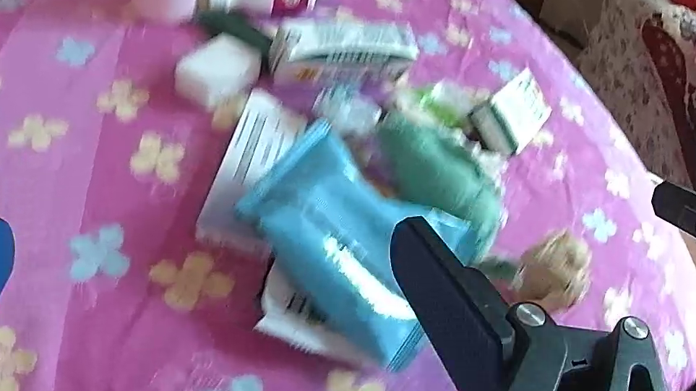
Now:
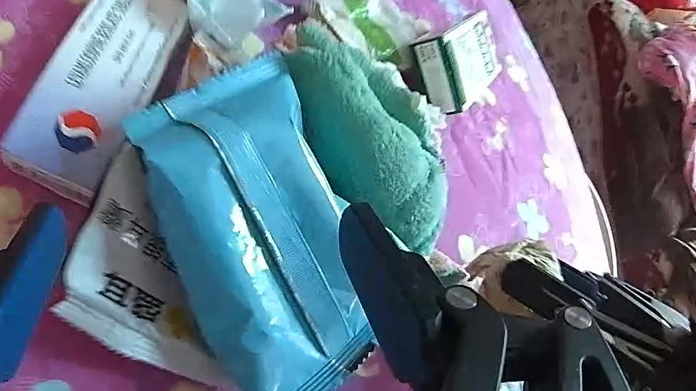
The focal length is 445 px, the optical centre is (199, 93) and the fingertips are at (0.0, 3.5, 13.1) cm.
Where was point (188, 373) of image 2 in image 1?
[341, 356]
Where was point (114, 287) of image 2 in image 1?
[295, 304]
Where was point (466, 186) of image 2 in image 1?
[534, 211]
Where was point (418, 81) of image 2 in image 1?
[478, 139]
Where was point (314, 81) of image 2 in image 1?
[395, 151]
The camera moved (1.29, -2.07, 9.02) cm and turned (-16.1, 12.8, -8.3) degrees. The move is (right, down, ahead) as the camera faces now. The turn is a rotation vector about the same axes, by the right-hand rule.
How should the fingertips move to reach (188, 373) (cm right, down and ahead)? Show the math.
Match in image 1: (341, 356)
Lens distortion: too large to triangulate
Depth ≈ 13.4 cm
Right of the camera ≈ -0.4 cm
Down from the camera ≈ 9.8 cm
Offset = (right, down, depth) − fingertips = (-0.4, 9.8, 13.4) − (0.0, 3.5, 13.1) = (-0.4, 6.3, 0.3) cm
Is that point where the fingertips would close? no
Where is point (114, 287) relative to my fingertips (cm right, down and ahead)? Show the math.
Match in image 1: (295, 304)
Lens distortion: too large to triangulate
Depth ≈ 13.7 cm
Right of the camera ≈ -2.8 cm
Down from the camera ≈ 6.5 cm
Offset = (right, down, depth) − fingertips = (-2.8, 6.5, 13.7) − (0.0, 3.5, 13.1) = (-2.8, 3.0, 0.6) cm
Is that point where the fingertips would close? no
